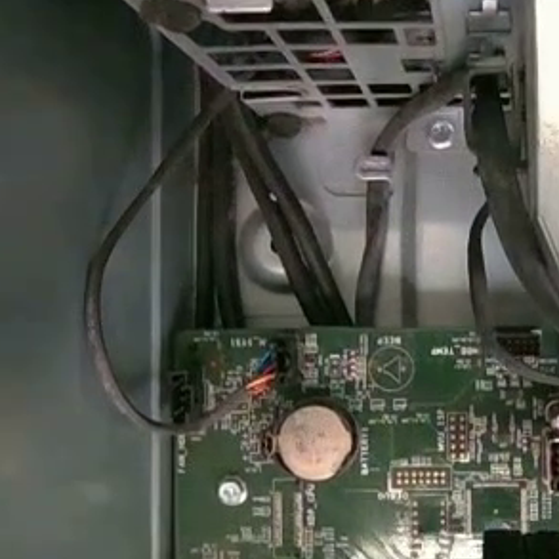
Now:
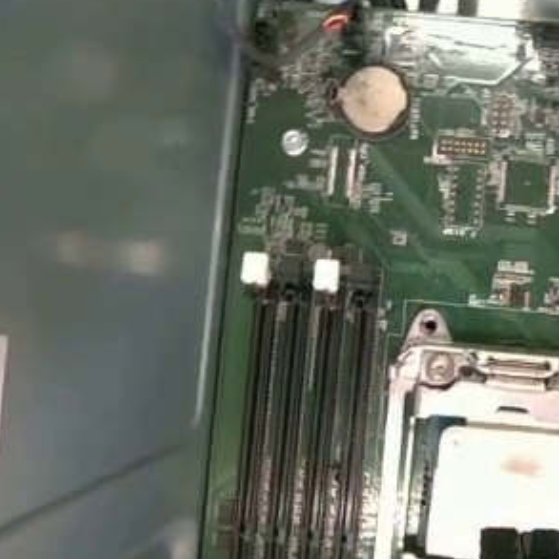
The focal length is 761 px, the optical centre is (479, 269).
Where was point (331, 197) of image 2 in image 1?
[279, 549]
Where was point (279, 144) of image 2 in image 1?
[216, 495]
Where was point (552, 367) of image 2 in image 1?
out of view
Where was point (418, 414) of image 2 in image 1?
out of view
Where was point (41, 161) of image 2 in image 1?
out of view
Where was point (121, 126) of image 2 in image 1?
out of view
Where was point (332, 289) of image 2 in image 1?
out of view
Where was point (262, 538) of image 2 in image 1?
out of view
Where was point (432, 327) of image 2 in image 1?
out of view
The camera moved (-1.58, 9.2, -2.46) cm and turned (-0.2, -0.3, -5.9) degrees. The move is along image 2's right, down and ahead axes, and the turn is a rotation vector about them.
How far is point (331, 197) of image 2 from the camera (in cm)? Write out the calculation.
In image 1: (279, 549)
Lens distortion: small
Corrected for the turn = (279, 549) rotated by (0.2, 0.3, 5.9) degrees = (256, 524)
Disparity in y = 524 - 197 = 327 px
Pixels from centre = 524 - 269 = 255 px
Depth = (focal length * move down - pixels from centre * move ahead) / disparity = (761 * 9.2 - 255 * (-2.46)) / 327 = (7001.2 - (-627.3)) / 327 = 7628.5 / 327 = 23.3 cm
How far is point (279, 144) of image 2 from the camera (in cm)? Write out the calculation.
In image 1: (216, 495)
Lens distortion: small
Corrected for the turn = (216, 495) rotated by (0.2, 0.3, 5.9) degrees = (199, 464)
Disparity in y = 464 - 144 = 320 px
Pixels from centre = 464 - 269 = 195 px
Depth = (focal length * move down - pixels from centre * move ahead) / disparity = (761 * 9.2 - 195 * (-2.46)) / 320 = (7001.2 - (-479.7)) / 320 = 7480.9 / 320 = 23.4 cm
